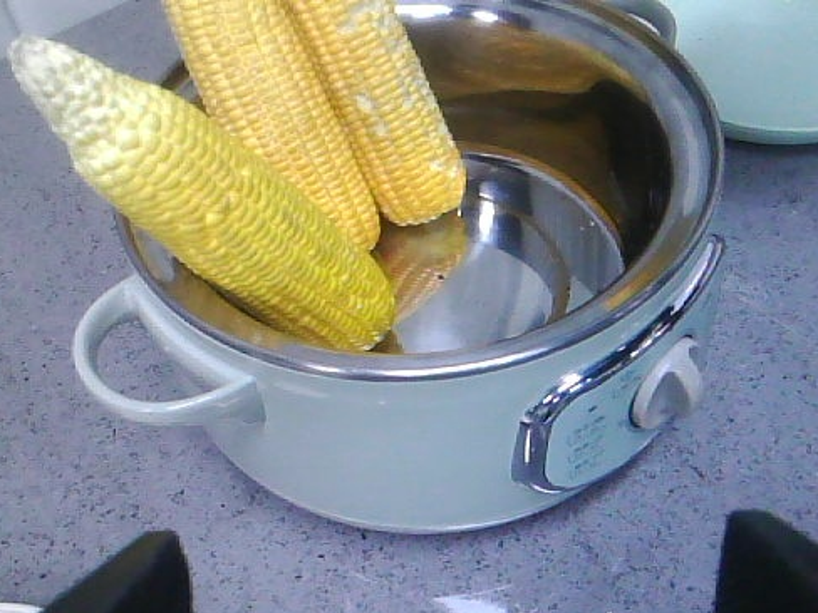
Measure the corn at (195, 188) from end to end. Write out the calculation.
True size ≈ 17.2 cm
Edges: (19, 40), (376, 340)
Size in pixels = sqrt((376 - 19)^2 + (340 - 40)^2) = 466 px
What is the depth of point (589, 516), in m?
0.376
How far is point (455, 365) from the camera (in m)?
0.263
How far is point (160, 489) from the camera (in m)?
0.394
